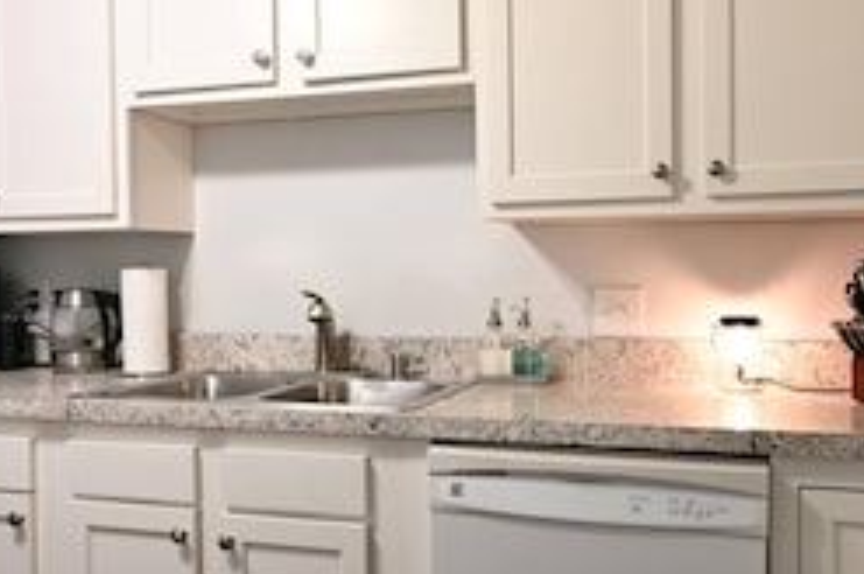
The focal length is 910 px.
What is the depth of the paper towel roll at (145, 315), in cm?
247.7
